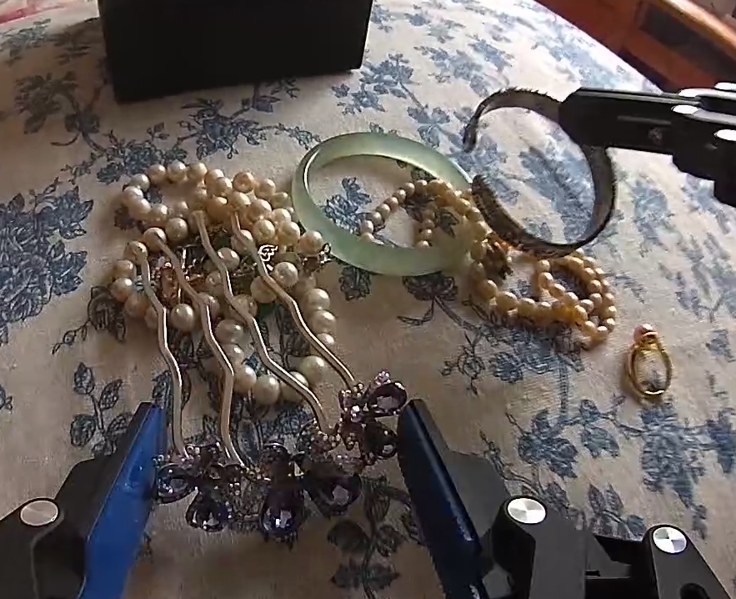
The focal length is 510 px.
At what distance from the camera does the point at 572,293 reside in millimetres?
171

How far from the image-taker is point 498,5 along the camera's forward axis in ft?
1.254

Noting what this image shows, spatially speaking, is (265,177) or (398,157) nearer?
(265,177)

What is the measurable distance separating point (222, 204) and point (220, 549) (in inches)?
4.13

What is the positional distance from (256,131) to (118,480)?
16.2cm

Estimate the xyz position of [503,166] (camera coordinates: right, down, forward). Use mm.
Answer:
(63, -59, 223)

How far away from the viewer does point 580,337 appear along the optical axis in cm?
17.0

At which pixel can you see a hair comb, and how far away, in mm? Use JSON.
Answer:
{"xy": [268, 384], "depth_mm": 132}

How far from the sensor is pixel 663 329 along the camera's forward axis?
0.599 ft

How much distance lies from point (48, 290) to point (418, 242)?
5.00 inches

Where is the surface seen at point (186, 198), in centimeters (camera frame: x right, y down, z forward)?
(-6.4, -3.6, 17.1)

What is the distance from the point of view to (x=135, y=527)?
0.271ft

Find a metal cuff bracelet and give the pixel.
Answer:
[543, 182]

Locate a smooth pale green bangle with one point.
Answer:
(385, 207)

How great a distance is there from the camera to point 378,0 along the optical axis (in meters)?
0.334

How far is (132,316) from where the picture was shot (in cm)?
14.0

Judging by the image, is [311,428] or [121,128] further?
[121,128]

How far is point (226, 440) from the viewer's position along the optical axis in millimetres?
123

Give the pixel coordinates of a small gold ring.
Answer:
(649, 375)

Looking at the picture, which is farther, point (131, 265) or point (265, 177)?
point (265, 177)
